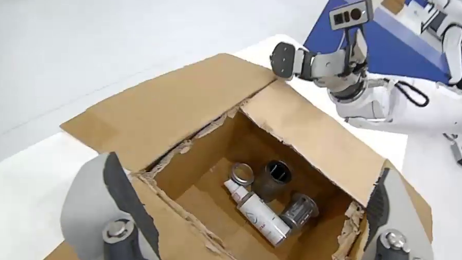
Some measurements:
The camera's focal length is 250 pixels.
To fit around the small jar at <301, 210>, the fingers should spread 4.5 cm.
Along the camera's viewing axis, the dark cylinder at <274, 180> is 40.4 cm out.
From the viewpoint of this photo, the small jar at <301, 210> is 43.3 cm away.
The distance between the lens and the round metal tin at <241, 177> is 45.4 cm.
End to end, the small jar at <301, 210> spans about 6.7 cm.
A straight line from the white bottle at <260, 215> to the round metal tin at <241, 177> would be 8.3 cm long.
